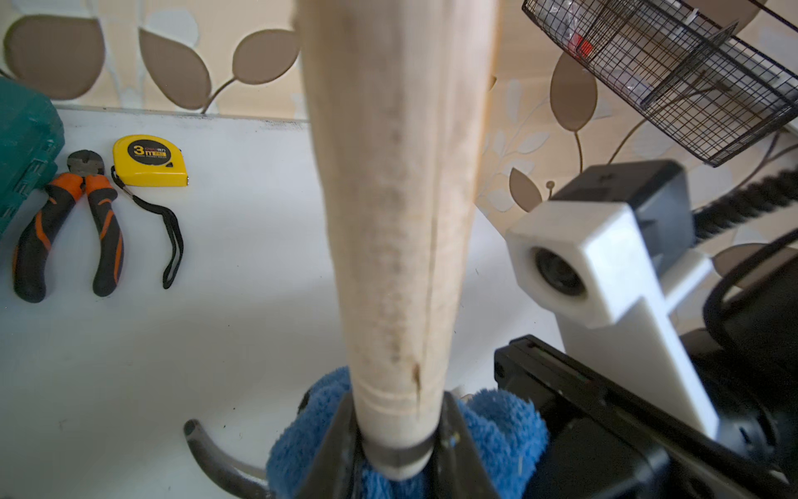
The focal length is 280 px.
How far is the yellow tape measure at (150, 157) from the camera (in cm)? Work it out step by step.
Physical size ≈ 5.4 cm
Edges: (150, 135), (150, 186)
Size in the image = 186 - 135 = 51 px
Depth = focal length × physical size / size in the image = 280 × 5.4 / 51 = 29.6 cm
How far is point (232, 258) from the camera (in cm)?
30.1
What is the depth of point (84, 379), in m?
0.199
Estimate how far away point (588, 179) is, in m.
0.118
